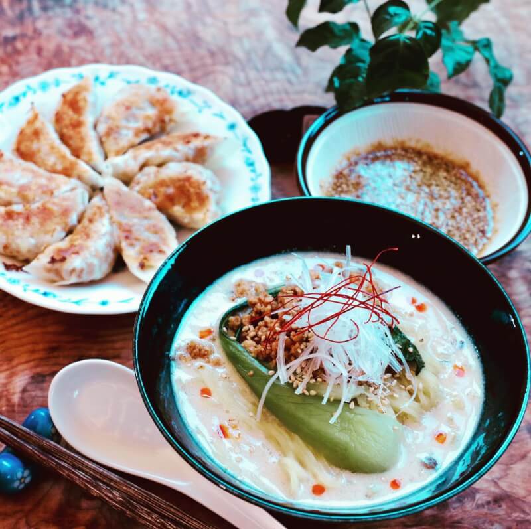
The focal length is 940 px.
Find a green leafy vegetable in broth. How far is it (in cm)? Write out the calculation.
Location: (314, 416)
Edge pixels: (220, 338), (392, 465)
Apparent span = sqrt((392 - 220)^2 + (465 - 338)^2) = 214 px
Real span ≈ 10.7 cm
Distance from the camera = focal length * real span / apparent span = 940 * 10.7 / 214 = 47.0 cm
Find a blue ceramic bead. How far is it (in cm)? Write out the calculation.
Location: (42, 424)
Edge pixels: (30, 413), (59, 440)
Apparent span = sqrt((59 - 30)^2 + (440 - 413)^2) = 40 px
Real span ≈ 2.3 cm
Distance from the camera = focal length * real span / apparent span = 940 * 2.3 / 40 = 54.0 cm
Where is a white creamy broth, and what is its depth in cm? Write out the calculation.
Location: (281, 446)
Edge pixels: (175, 390), (480, 401)
Apparent span = sqrt((480 - 175)^2 + (401 - 390)^2) = 305 px
Real span ≈ 15.6 cm
Distance from the camera = focal length * real span / apparent span = 940 * 15.6 / 305 = 48.1 cm
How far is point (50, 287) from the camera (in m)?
0.59
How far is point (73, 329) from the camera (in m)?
0.59
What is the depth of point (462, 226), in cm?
65.2
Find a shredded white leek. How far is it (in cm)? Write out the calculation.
Location: (334, 344)
Edge pixels: (297, 255), (368, 395)
Apparent span = sqrt((368 - 297)^2 + (395 - 255)^2) = 157 px
Real span ≈ 8.0 cm
Distance from the camera = focal length * real span / apparent span = 940 * 8.0 / 157 = 47.9 cm
